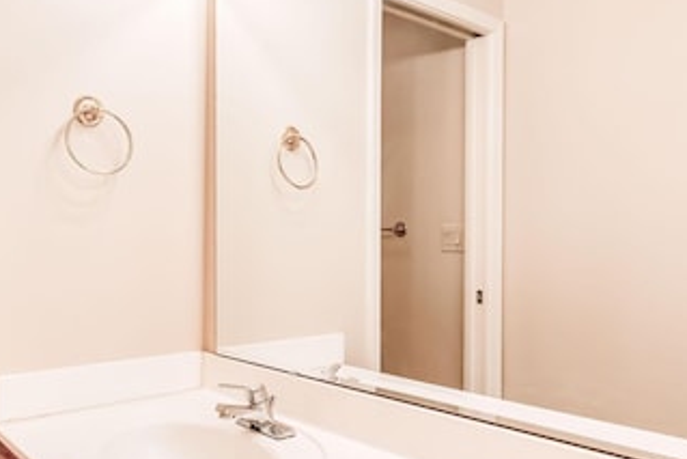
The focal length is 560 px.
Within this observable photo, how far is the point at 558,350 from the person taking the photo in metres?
0.93

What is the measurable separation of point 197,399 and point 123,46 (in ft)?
2.93

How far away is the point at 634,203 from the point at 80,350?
1.12 m

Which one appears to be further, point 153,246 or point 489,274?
point 153,246

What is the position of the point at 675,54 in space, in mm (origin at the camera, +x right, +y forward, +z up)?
(413, 822, 221)

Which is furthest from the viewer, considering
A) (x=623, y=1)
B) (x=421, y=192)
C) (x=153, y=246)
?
(x=153, y=246)

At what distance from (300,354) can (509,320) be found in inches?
19.7

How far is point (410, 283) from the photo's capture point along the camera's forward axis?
3.68 feet

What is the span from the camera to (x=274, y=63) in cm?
142

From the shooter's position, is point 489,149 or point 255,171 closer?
point 489,149

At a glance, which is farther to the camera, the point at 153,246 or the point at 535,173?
the point at 153,246

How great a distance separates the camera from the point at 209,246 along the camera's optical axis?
58.2 inches

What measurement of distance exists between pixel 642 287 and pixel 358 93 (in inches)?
25.8

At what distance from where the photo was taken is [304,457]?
3.32 feet

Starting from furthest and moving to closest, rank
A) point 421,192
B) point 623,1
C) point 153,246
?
point 153,246
point 421,192
point 623,1

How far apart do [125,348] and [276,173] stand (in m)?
0.57

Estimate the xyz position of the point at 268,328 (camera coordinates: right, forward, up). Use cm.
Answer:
(-20, 137, -25)

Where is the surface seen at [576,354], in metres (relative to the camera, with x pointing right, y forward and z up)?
(0.34, 0.91, -0.19)

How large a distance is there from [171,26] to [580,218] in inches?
42.4

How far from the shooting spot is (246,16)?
1.45 metres

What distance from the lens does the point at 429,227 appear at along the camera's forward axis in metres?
1.09

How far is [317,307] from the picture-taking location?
50.9 inches

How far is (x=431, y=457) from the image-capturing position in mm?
979
